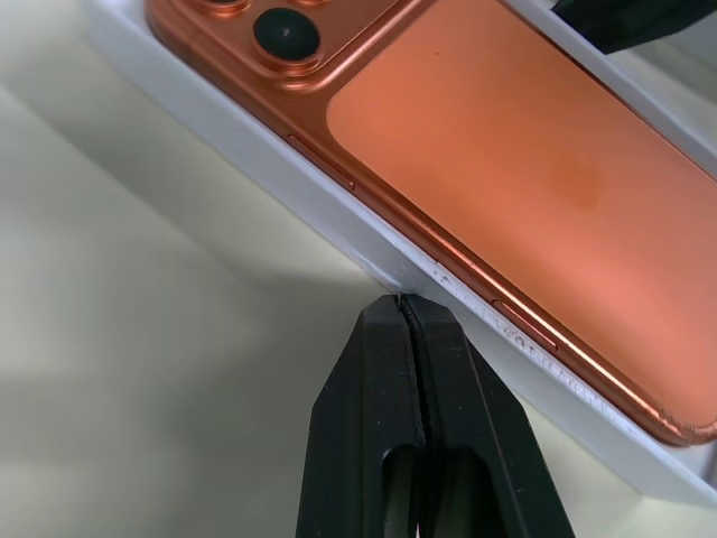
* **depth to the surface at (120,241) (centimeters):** 9.5
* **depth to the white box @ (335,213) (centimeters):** 9.1
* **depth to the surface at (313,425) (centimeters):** 6.0
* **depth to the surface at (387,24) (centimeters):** 9.6
